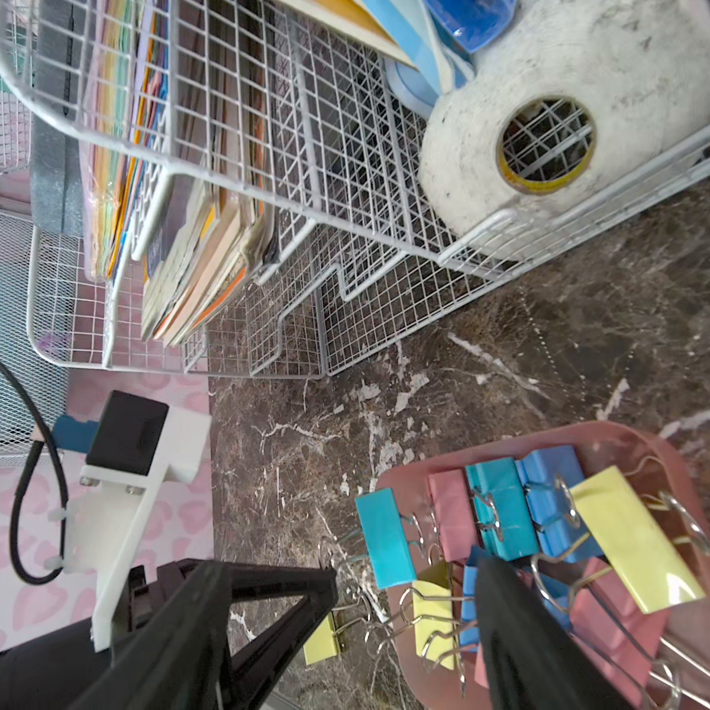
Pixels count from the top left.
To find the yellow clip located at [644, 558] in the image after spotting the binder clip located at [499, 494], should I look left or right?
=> right
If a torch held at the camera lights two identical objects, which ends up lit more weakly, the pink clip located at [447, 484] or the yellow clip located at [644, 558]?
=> the pink clip
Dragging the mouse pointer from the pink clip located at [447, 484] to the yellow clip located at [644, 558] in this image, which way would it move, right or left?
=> right
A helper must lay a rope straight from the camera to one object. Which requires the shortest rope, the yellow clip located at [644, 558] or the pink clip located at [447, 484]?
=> the yellow clip
